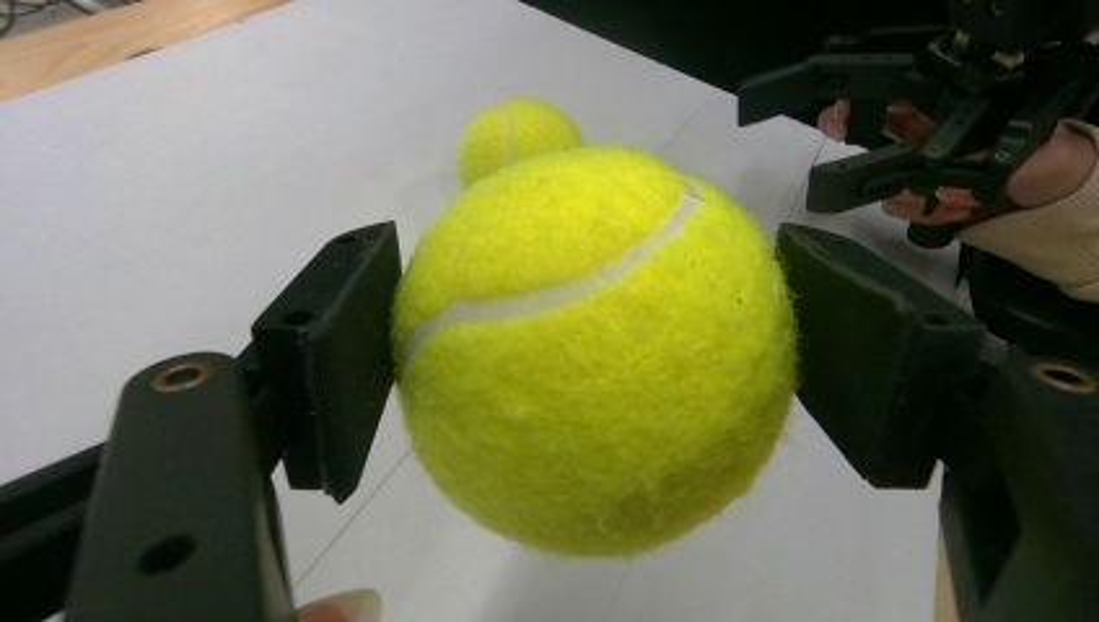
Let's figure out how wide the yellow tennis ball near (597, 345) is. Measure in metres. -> 0.065 metres
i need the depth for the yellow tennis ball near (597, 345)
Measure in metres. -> 0.074 metres
